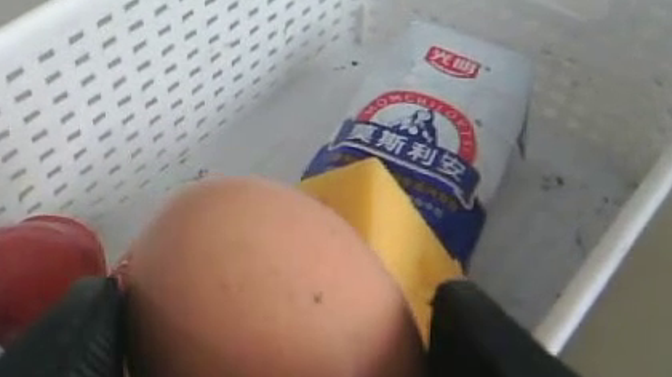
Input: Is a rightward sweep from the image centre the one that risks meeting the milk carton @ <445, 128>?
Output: yes
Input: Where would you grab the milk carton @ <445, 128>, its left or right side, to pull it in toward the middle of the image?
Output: left
